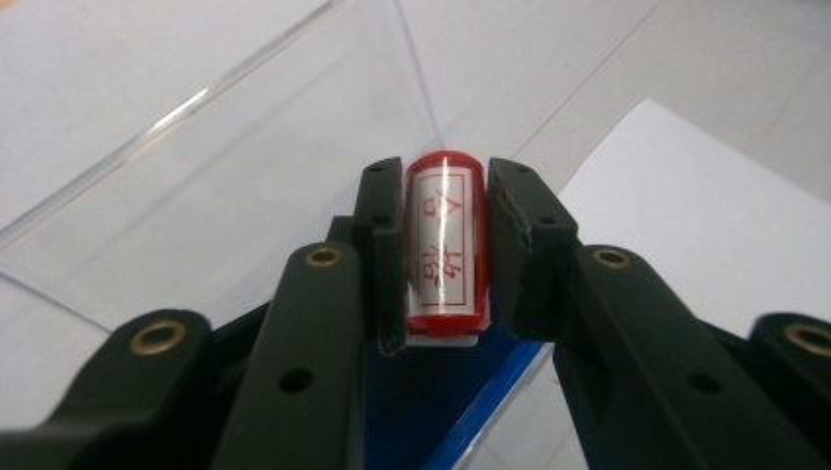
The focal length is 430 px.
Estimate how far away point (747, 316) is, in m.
0.18
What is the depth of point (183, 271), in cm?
18.9
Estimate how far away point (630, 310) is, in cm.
6.6
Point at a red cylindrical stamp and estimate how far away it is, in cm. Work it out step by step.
Pixel: (445, 181)
Edge pixels: (445, 151), (449, 335)
Size in pixels = √((449 − 445)² + (335 − 151)²) = 184 px
Actual size ≈ 4.7 cm
Depth = focal length × actual size ÷ size in pixels = 430 × 4.7 ÷ 184 = 11.0 cm
